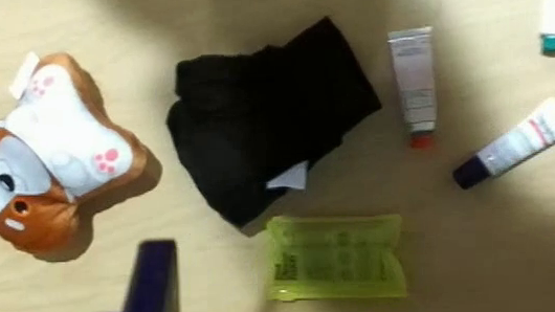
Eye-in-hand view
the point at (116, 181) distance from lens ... 52.8 centimetres
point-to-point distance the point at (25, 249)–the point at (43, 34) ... 16.0 centimetres
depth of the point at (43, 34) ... 56.6 centimetres
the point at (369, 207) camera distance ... 55.1 centimetres
